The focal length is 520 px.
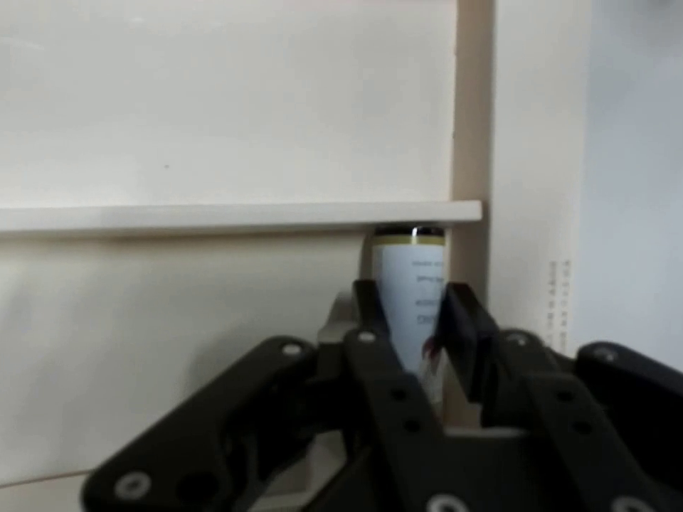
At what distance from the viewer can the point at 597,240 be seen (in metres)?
0.219

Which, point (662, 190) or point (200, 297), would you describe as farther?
point (662, 190)

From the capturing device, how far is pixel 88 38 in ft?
0.523

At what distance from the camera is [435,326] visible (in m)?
0.161

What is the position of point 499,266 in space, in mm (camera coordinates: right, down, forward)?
(53, 3, 178)

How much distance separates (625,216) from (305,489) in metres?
0.167

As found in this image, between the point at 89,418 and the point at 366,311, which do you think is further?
the point at 89,418

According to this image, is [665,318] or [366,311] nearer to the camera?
[366,311]

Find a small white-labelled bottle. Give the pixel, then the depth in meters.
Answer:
(413,305), 0.158 meters

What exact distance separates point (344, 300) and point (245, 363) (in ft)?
0.252

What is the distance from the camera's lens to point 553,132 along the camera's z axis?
0.183 meters

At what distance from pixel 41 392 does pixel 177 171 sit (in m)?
0.085

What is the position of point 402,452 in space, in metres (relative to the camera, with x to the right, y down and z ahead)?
(0.009, 0.030, 0.081)

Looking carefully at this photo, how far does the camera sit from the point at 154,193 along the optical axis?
6.62 inches

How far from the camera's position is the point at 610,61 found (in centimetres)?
21.1

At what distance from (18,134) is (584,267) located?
0.212 m

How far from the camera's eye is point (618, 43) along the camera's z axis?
21.1cm

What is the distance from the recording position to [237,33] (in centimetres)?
17.1
